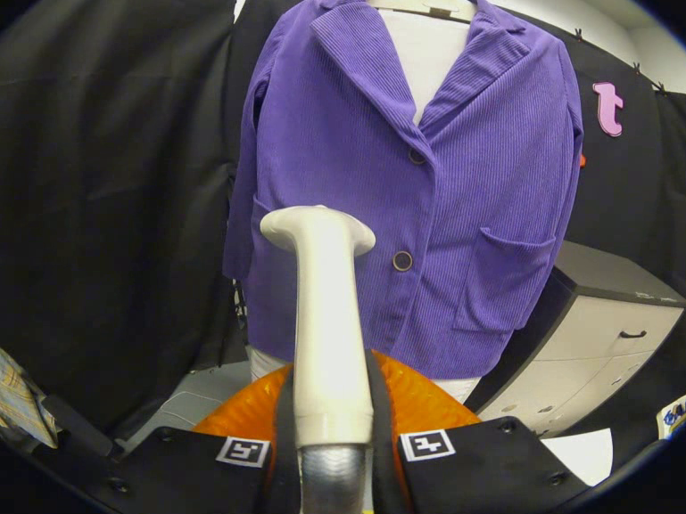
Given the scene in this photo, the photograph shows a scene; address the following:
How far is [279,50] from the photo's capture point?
280 millimetres

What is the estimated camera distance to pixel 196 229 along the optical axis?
1.040 meters

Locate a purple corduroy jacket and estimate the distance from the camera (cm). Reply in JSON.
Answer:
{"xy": [417, 182], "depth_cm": 29.9}

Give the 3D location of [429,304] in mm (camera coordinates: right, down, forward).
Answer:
(104, 66, 337)

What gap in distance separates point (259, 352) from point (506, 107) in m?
0.506

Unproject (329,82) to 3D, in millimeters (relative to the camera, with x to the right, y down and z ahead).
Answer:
(-15, -234, 285)

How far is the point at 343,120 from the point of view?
29.9 cm

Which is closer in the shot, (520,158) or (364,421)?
(364,421)

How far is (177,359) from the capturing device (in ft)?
3.754

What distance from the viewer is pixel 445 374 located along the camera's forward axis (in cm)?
37.3

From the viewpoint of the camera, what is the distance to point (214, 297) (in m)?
1.261

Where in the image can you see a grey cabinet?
[606, 332]

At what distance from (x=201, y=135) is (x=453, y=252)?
3.358 feet

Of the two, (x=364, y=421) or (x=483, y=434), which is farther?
(x=364, y=421)

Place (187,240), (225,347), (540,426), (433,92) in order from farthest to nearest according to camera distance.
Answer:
(225,347)
(187,240)
(540,426)
(433,92)

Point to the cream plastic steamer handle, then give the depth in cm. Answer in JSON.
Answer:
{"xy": [326, 332], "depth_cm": 12.0}

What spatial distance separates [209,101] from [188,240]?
627mm

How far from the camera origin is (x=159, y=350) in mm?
1019

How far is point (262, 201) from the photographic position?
0.321 m

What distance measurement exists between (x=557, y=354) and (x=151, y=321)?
1.262m
